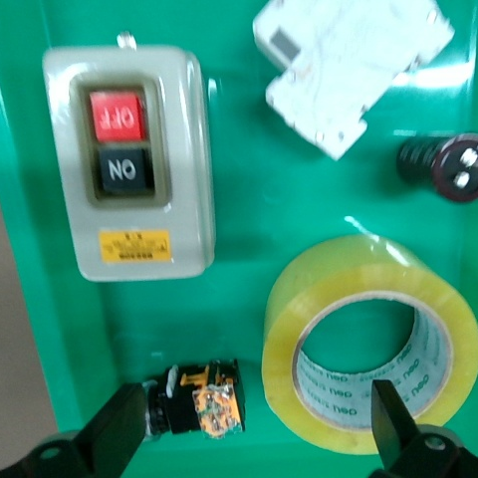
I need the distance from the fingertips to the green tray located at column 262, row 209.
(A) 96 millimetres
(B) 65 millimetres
A
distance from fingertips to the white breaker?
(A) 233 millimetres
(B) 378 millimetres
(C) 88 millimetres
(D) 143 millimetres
D
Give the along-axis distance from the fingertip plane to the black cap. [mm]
9 millimetres
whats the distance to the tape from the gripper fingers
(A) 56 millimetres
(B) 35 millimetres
B
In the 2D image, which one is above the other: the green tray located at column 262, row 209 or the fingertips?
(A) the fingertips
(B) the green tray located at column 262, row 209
B
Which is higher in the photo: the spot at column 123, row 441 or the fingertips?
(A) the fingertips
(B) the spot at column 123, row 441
A
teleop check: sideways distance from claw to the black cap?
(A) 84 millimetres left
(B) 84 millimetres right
B
